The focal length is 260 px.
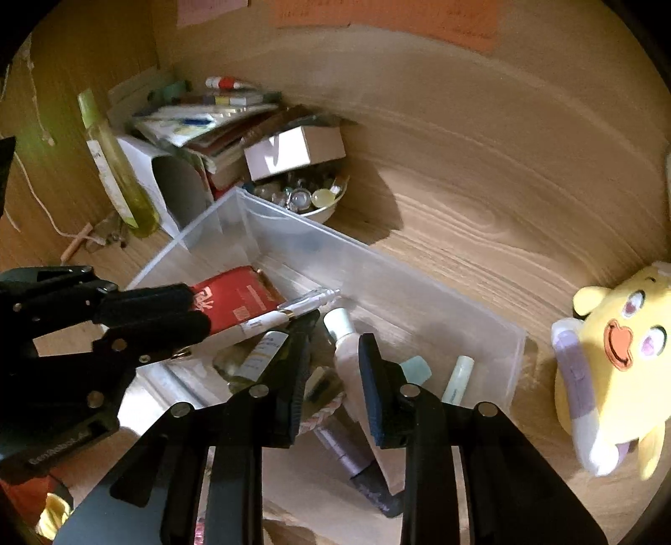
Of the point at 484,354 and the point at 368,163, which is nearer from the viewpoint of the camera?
the point at 484,354

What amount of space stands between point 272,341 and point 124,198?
26.2 centimetres

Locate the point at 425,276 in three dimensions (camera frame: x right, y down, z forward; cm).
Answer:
(6.1, -0.1, 16.1)

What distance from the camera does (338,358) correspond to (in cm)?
17.9

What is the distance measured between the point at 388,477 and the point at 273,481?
0.09m

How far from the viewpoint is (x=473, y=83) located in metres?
0.14

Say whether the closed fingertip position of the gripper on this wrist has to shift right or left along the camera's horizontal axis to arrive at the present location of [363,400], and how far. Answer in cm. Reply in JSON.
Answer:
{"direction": "right", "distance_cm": 2.0}

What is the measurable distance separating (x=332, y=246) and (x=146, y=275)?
0.14 meters

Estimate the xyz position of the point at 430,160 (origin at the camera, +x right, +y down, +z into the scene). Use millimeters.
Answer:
(92, -109, 210)

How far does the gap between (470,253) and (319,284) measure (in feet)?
0.55

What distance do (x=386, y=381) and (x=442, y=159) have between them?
203mm

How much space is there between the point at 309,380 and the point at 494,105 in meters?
0.25

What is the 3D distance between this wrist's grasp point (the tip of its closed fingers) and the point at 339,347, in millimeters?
58

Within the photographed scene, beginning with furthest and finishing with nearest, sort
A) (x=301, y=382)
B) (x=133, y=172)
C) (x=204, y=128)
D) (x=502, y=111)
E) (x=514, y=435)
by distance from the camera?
1. (x=133, y=172)
2. (x=204, y=128)
3. (x=502, y=111)
4. (x=301, y=382)
5. (x=514, y=435)

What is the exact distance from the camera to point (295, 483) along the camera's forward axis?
0.14 m

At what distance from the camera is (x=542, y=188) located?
15.9cm

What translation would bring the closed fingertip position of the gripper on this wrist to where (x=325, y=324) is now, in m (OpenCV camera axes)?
(-0.006, 0.003, 0.090)

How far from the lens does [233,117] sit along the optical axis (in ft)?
0.59

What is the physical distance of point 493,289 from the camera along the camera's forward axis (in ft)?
0.81

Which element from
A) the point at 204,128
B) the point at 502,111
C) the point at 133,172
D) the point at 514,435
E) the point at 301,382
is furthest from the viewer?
the point at 133,172

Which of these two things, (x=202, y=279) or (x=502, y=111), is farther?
(x=202, y=279)

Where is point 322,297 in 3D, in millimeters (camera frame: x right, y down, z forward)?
(-7, 16, 216)

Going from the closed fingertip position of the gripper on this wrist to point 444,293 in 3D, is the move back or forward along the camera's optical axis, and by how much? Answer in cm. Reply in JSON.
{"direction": "forward", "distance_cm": 2.7}

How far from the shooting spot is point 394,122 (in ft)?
0.66

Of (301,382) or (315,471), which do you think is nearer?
(301,382)

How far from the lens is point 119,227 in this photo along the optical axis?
0.29m

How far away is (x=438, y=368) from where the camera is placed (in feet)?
0.64
